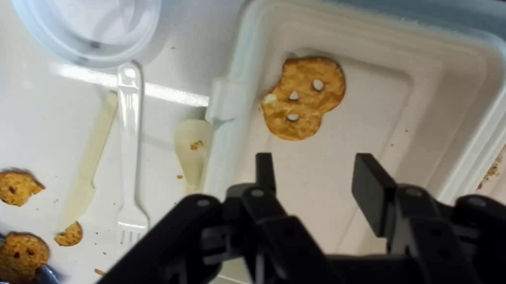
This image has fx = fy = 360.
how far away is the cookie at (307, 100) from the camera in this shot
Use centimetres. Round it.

23cm.

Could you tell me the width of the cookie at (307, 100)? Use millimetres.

39mm.

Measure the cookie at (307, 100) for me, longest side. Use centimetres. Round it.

6cm.

